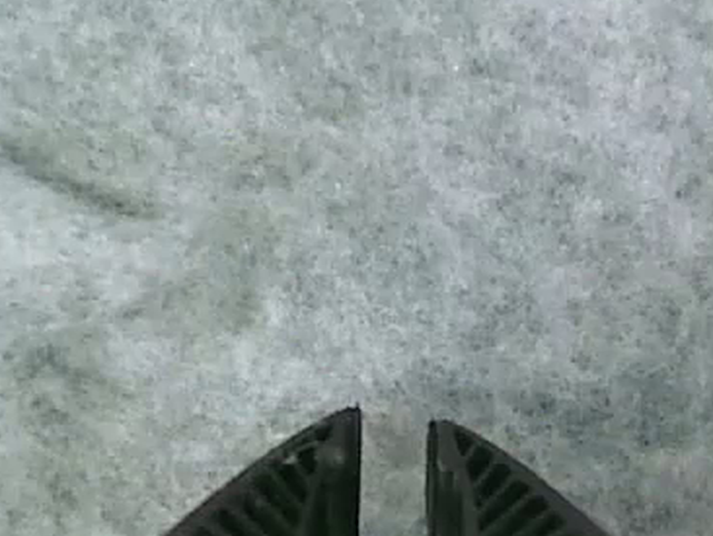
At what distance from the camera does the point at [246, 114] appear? 14.9 cm
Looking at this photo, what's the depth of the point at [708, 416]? 13.5 cm
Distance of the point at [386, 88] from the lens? 14.8 cm
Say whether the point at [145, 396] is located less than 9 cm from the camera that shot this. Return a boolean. false
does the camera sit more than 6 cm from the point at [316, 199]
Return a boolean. true
